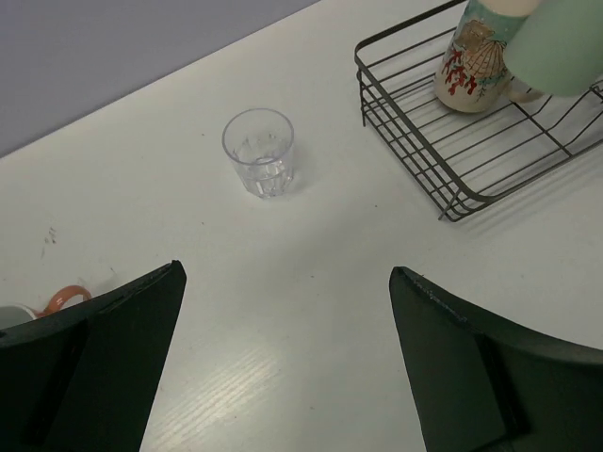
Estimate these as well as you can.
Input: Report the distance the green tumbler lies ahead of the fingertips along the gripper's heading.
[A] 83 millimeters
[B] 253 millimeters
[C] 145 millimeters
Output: B
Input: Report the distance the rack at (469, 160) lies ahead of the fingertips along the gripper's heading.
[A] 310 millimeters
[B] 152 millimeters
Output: A
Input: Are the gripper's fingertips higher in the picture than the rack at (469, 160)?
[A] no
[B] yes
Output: A
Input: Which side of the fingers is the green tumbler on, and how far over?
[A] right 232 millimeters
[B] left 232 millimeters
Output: A
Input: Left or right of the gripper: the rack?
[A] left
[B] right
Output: B
